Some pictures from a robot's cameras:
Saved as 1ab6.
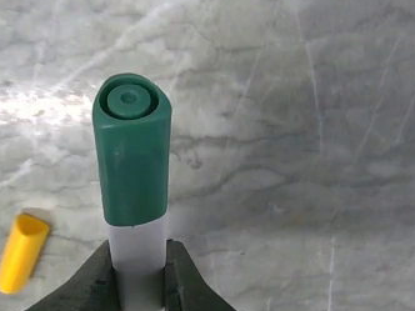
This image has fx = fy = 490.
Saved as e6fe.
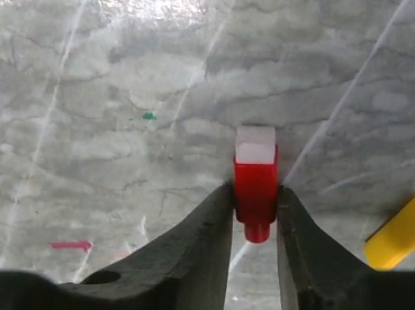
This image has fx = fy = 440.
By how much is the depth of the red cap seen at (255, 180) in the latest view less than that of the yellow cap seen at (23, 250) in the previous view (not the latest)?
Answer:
4.1cm
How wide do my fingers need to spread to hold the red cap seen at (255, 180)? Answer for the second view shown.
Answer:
around 1.3cm
